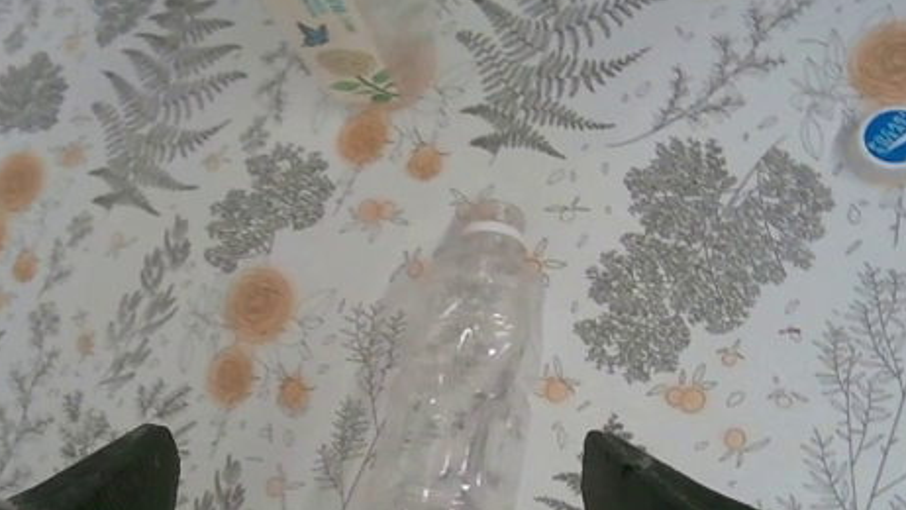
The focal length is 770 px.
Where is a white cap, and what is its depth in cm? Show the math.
Position in the image: (889, 148)
Edges: (889, 106), (889, 183)
Span in pixels = 183 - 106 = 77 px
Physical span ≈ 3.3 cm
Depth = focal length · physical span / span in pixels = 770 · 3.3 / 77 = 33.0 cm
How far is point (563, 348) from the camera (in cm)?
36.6
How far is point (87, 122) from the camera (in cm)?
47.8
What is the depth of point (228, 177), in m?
0.44
